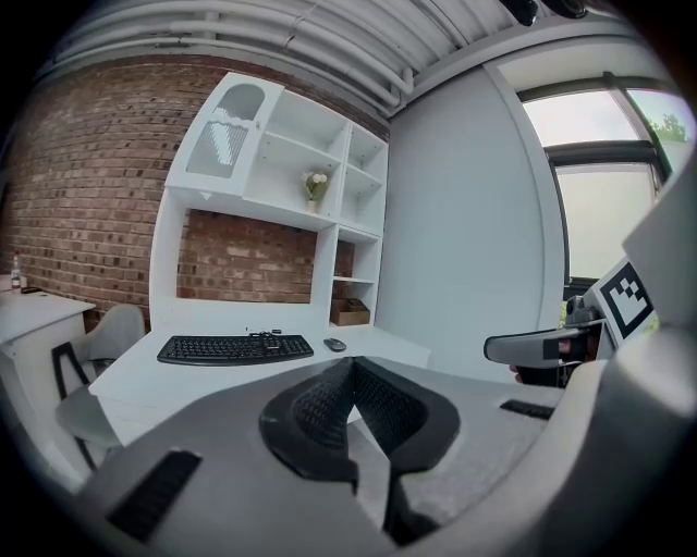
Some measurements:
The distance from the camera to the spot at column 325, row 148 is 0.897 meters.
The range from the camera to the spot at column 320, row 203 is 0.871 meters.
From where the picture was taken, the spot at column 424, row 296 is about 1.022 meters away.
For the spot at column 314, row 159 versus the spot at column 389, row 294, the deeper object is the spot at column 389, row 294.
From the spot at column 325, row 148 to the spot at column 424, row 296 it is 1.164 meters.
Going straight from the spot at column 389, row 294 to the spot at column 314, row 159 covers 1.025 meters.
The spot at column 477, row 302 appears at a camera distance of 0.756 meters.
The camera is separated from the spot at column 293, row 272 by 0.947 meters.
